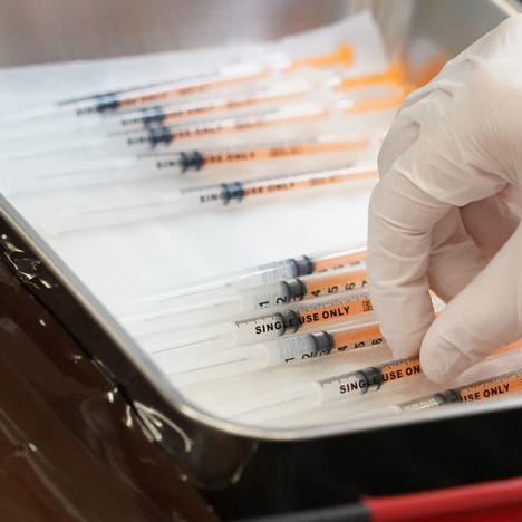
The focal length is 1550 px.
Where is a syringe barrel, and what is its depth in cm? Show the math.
Location: (369, 378)
Edge pixels: (322, 392), (421, 365)
Apparent size = sqrt((421 - 322)^2 + (392 - 365)^2) = 103 px
True size: about 3.2 cm
Depth = focal length * true size / apparent size = 1550 * 3.2 / 103 = 48.2 cm
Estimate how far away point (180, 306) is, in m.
0.502
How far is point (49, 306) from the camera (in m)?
0.442
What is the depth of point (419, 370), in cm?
49.7
